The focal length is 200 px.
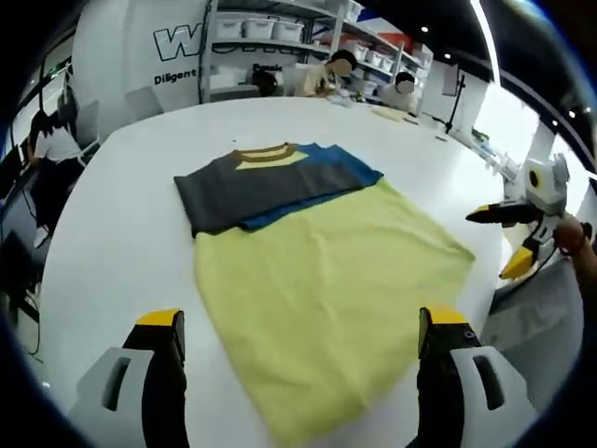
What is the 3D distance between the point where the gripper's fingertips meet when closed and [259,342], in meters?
0.064

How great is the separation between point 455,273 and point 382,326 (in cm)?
15.9

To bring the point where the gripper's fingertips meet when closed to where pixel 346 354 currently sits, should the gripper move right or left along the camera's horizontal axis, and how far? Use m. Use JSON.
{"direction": "right", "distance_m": 0.041}

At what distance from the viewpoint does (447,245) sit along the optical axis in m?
0.264

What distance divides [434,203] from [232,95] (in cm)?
205.3

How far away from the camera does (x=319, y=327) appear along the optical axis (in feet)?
0.532

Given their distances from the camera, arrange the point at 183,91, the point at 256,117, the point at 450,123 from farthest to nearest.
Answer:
the point at 183,91, the point at 450,123, the point at 256,117

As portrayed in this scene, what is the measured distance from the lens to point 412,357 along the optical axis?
141 millimetres

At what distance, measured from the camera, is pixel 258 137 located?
17.36 inches

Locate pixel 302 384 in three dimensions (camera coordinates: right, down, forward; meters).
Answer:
(0.000, 0.130, 0.123)

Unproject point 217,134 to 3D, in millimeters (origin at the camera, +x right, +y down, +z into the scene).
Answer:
(-219, -229, 439)

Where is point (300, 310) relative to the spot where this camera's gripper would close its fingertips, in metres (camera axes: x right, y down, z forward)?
(0.000, 0.029, 0.048)

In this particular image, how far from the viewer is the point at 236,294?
173mm

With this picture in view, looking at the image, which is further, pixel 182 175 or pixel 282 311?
pixel 182 175

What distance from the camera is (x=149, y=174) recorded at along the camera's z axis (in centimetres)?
29.3

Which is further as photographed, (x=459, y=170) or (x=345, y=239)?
(x=459, y=170)

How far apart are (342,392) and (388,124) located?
1.017 metres

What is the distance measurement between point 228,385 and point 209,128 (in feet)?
1.908

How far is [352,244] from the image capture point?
0.782 ft

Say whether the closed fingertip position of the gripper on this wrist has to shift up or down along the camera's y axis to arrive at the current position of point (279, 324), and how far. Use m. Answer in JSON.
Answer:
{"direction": "down", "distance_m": 0.038}

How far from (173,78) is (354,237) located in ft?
8.442

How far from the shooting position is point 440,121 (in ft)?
4.514

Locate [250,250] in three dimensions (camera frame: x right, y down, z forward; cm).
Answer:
(-5.8, 2.9, 21.1)

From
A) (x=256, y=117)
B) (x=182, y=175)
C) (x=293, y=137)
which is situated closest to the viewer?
(x=182, y=175)

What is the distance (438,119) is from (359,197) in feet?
6.212

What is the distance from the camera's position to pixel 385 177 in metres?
0.383

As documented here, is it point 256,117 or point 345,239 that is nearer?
point 345,239
